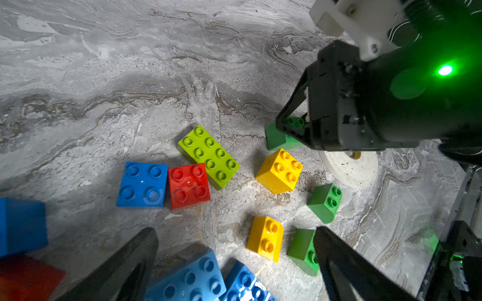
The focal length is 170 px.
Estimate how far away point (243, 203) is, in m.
0.19
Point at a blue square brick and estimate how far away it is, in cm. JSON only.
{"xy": [144, 177], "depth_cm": 13.4}
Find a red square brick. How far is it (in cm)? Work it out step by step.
Location: (188, 178)
Opposite edges: (170, 189), (207, 183)
Span in pixels = √((207 - 170)² + (189 - 183)²) = 37 px
Actual span ≈ 3.1 cm
Depth = focal length × actual span / span in pixels = 170 × 3.1 / 37 = 14.2 cm
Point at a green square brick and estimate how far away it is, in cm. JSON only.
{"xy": [302, 254], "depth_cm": 17.1}
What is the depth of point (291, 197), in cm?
21.7
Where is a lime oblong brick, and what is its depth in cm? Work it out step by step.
Location: (201, 149)
Opposite edges: (187, 134), (230, 179)
Span in pixels = √((230 - 187)² + (179 - 134)²) = 62 px
Actual span ≈ 6.4 cm
Depth = focal length × actual span / span in pixels = 170 × 6.4 / 62 = 17.5 cm
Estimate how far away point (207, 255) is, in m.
0.15
